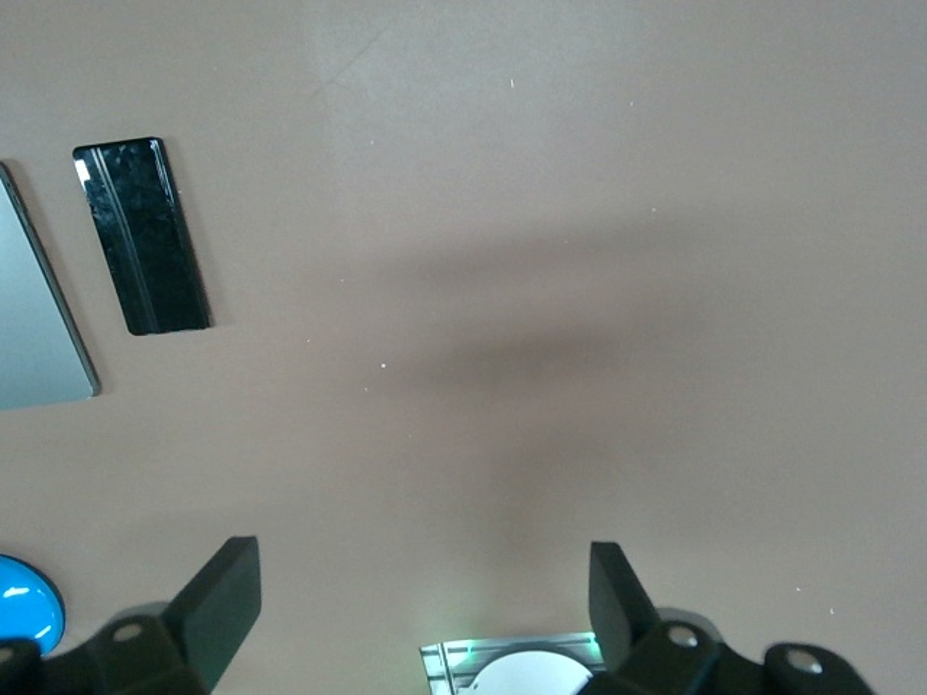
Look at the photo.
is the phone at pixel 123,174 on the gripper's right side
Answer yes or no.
No
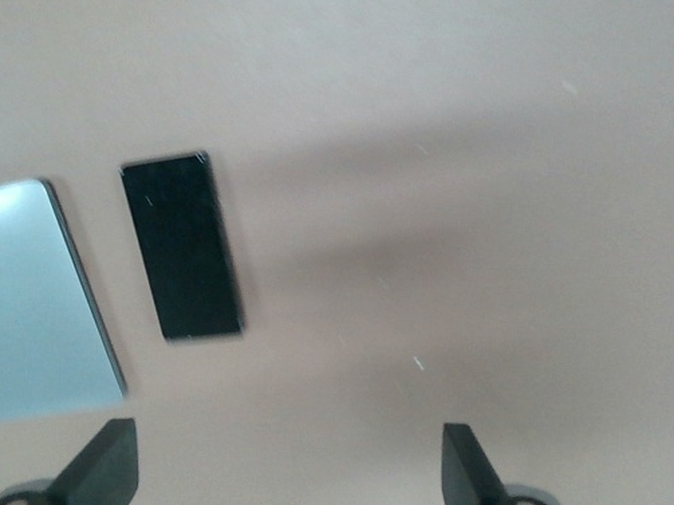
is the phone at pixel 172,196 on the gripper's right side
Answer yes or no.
No
